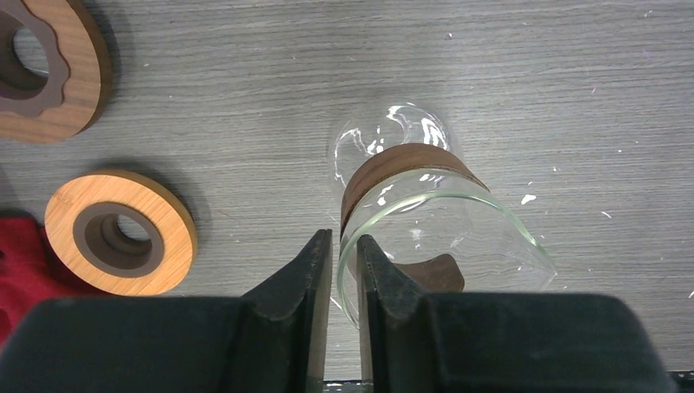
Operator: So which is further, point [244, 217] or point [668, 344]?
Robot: Probably point [668, 344].
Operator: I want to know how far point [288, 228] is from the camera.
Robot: I'd estimate 27.0 cm.
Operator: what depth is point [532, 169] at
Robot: Somewhere near 25.1 cm.
